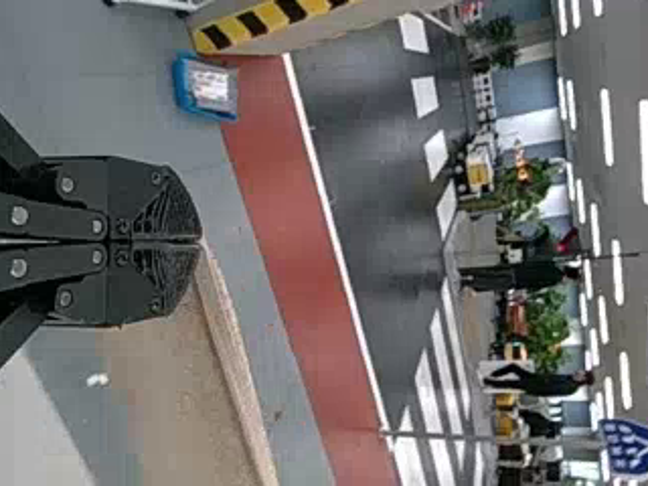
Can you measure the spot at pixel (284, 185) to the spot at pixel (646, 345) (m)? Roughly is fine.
Roughly 6.5 meters.
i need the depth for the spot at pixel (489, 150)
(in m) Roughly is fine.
Roughly 8.4 meters.
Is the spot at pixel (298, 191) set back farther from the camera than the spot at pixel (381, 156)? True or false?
False.
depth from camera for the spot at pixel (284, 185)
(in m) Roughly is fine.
Roughly 2.5 meters.
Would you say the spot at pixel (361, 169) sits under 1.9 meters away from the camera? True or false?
False.
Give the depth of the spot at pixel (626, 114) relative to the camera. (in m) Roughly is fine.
Roughly 5.8 meters.
